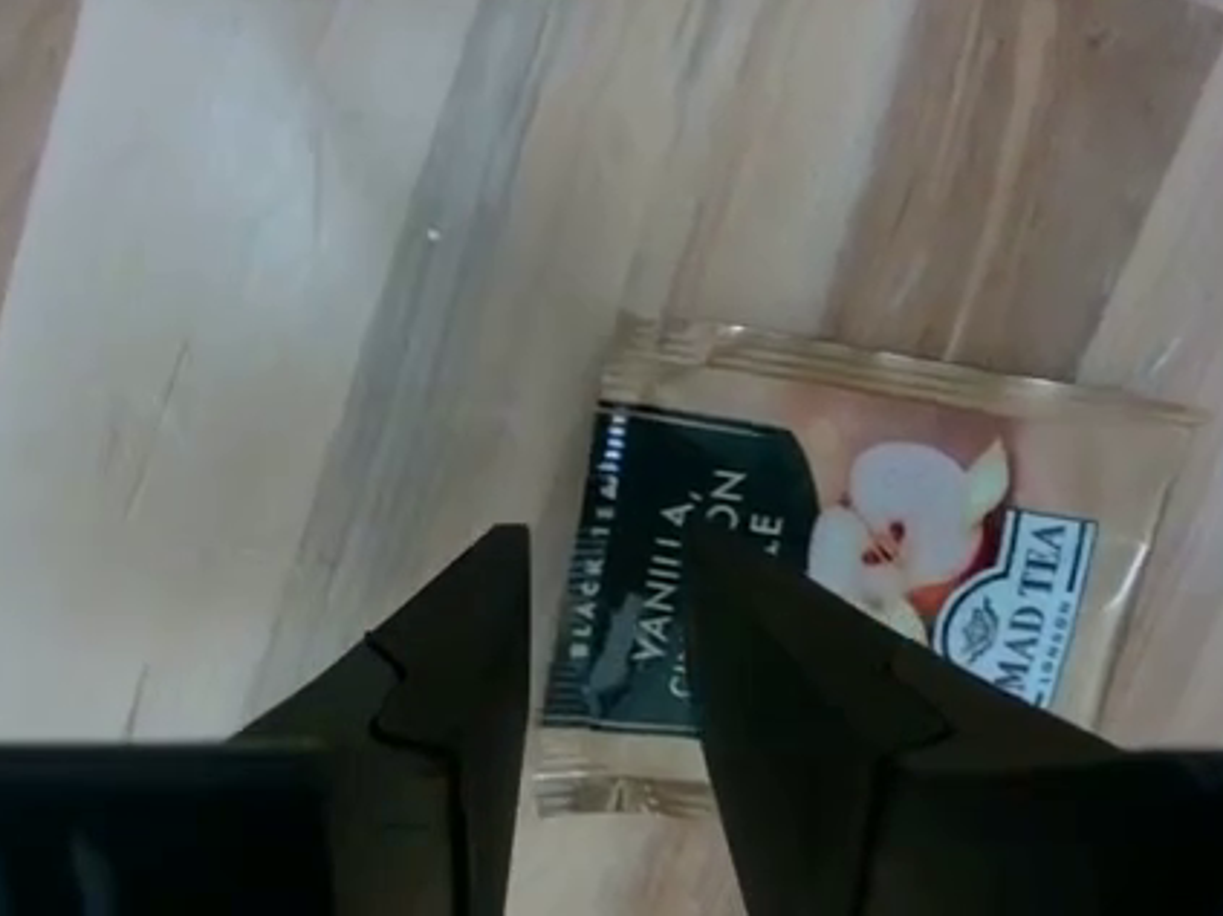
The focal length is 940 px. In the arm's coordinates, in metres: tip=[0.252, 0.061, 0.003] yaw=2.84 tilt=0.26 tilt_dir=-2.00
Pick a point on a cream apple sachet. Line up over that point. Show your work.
Cream apple sachet: at (955, 486)
Where the gripper would land: (602, 545)
Error right in the picture: about 0.046 m
Error up in the picture: about 0.007 m
Picture right, in the arm's axes = (cos(yaw), sin(yaw)) = (cos(2.84), sin(2.84)) = (-0.955, 0.297)
Picture up, in the arm's axes = (-sin(yaw), cos(yaw)) = (-0.297, -0.955)
Move = error right * picture right + error up * picture up = 0.046 * (-0.955, 0.297) + 0.007 * (-0.297, -0.955) = (-0.046, 0.007) m
Goal = tip + move = (0.252, 0.061) + (-0.046, 0.007) = (0.206, 0.068) m
Distance to move = sqrt((-0.046)^2 + 0.007^2) = 0.047 m
Lined up before the move (within 0.02 m)? 0.047 >= 0.02, so no
